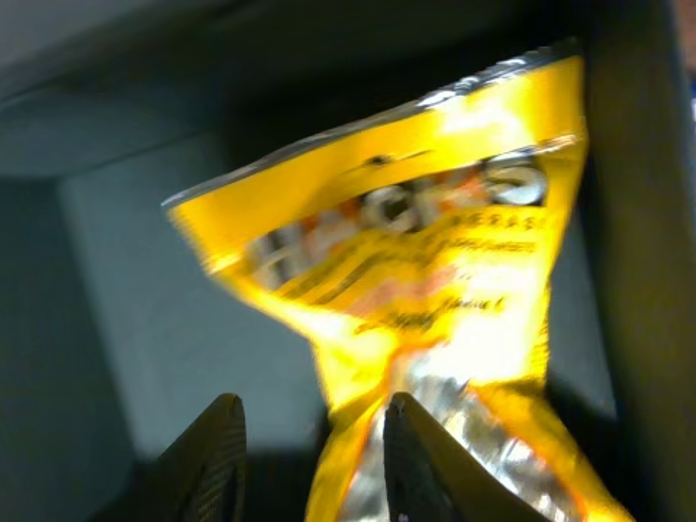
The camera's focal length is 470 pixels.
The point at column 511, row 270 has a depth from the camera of 5.0 in.
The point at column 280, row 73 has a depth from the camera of 5.3 in.
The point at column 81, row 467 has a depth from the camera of 6.9 in.
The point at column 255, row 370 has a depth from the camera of 7.4 in.
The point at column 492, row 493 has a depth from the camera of 2.3 in.
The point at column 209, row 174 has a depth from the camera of 7.0 in.
